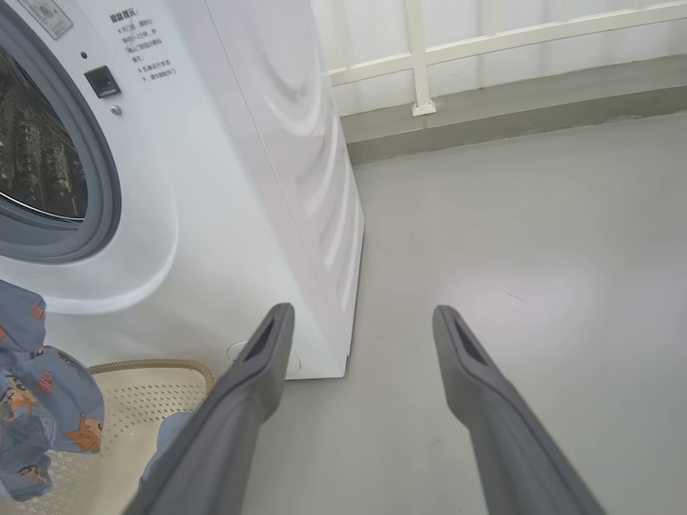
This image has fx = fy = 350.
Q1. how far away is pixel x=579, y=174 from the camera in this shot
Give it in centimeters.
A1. 72.5 cm

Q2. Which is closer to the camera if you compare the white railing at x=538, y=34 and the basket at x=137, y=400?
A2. the basket

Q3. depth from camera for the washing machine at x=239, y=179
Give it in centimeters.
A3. 29.8 cm

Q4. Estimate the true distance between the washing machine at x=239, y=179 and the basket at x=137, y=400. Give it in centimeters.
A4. 43.4 cm

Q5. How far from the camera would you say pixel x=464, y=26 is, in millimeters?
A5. 950 mm

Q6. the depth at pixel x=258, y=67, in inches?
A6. 12.7 in

